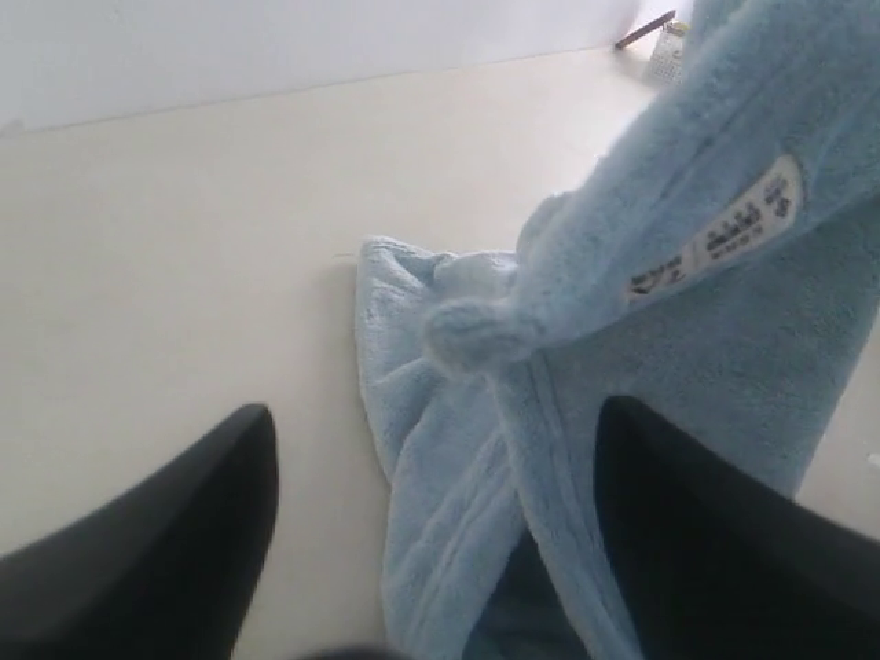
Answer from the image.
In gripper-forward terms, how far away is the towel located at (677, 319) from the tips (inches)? 4.7 inches in the pointing direction.
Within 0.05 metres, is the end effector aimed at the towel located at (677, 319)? No
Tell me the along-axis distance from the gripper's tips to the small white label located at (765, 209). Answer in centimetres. Looks like 8.2 centimetres.
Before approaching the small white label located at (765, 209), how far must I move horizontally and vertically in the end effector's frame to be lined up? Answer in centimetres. You'd move 8.8 centimetres right and 2.9 centimetres up.
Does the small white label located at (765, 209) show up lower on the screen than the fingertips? No.
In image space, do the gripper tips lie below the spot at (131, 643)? No.
